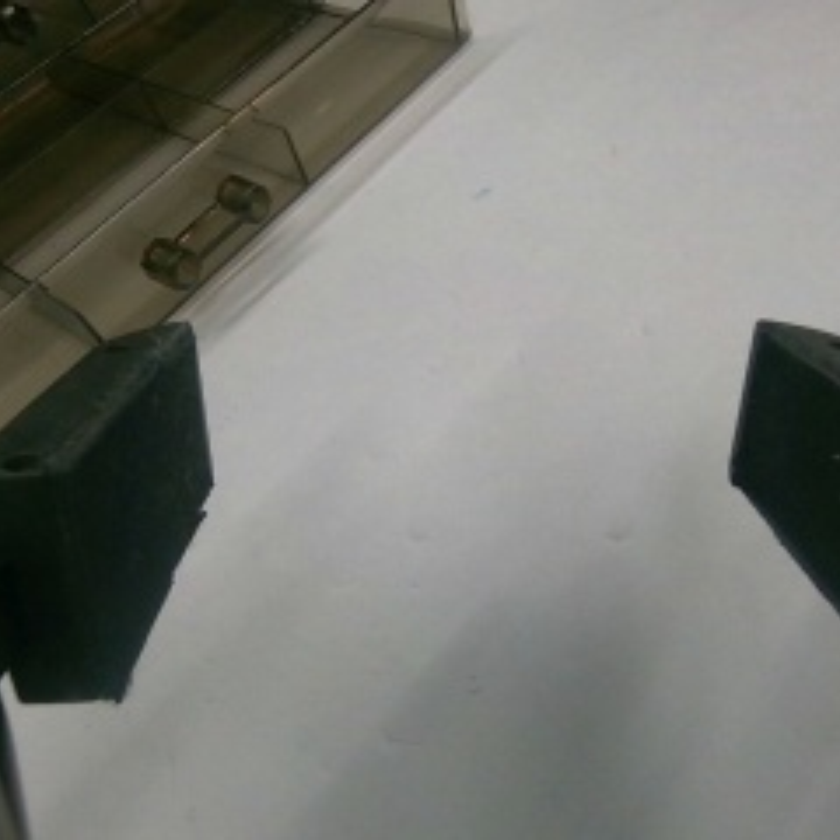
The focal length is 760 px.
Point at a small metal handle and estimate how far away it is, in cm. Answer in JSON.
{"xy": [173, 257], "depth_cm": 18.4}
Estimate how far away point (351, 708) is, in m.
0.129
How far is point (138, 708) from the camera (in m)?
0.137
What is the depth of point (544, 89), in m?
0.217
